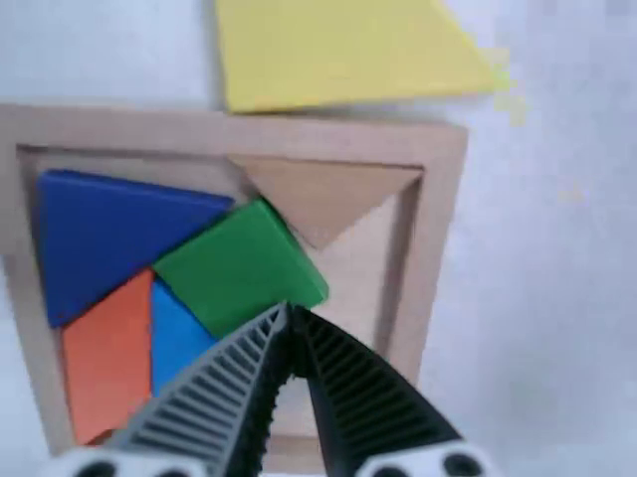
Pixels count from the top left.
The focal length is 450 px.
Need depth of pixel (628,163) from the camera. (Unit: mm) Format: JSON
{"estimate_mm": 115}

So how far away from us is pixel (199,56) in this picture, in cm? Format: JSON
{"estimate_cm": 10.6}

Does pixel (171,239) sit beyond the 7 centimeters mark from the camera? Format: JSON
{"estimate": true}

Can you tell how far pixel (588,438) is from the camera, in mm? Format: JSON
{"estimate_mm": 155}

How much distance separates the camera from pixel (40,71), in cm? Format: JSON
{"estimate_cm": 10.8}

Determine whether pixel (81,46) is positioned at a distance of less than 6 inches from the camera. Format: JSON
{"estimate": true}

